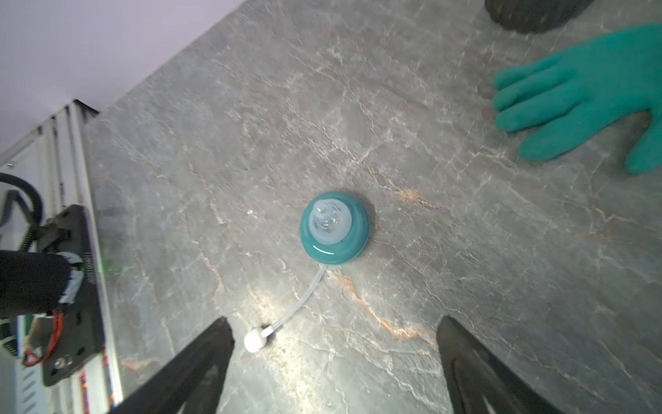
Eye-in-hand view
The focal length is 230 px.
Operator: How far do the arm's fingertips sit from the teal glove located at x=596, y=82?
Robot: 29 centimetres.
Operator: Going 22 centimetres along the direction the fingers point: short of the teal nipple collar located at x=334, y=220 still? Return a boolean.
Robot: False
